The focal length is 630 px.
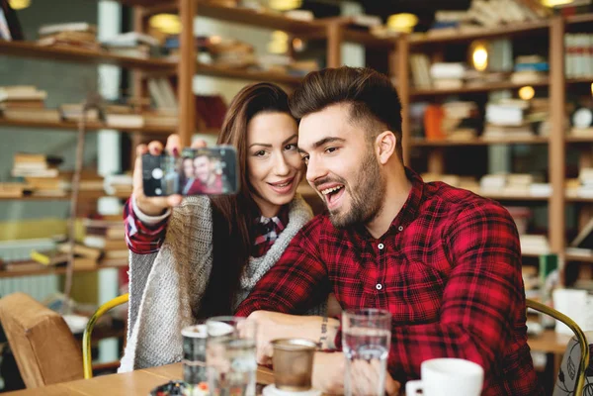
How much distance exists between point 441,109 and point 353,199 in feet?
11.0

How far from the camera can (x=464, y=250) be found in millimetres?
1447

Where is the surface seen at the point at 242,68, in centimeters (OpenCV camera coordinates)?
(-35, -83, 407)

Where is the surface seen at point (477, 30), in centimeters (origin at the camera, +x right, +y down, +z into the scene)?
(131, -121, 457)

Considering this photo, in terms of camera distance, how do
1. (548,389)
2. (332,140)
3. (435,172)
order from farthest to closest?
(435,172) → (548,389) → (332,140)

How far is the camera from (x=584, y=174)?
4.12 meters

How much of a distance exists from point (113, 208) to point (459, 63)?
275 cm

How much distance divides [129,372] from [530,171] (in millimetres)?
4229

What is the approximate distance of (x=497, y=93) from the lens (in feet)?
16.4

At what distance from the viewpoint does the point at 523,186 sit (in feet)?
14.6

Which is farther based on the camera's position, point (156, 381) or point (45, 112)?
point (45, 112)

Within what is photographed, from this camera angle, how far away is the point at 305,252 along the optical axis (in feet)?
5.96

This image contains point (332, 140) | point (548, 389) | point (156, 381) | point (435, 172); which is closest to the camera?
point (156, 381)

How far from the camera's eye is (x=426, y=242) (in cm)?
161

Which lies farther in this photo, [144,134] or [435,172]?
[435,172]

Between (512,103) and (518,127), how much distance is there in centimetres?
17

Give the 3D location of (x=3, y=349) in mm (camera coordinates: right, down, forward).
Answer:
(-1441, 746, 3109)

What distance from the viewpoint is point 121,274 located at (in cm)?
393

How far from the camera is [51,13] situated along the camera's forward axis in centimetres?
408

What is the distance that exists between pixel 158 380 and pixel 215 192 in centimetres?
44

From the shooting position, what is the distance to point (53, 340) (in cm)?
155

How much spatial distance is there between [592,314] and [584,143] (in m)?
2.16

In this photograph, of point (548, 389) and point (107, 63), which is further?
point (107, 63)
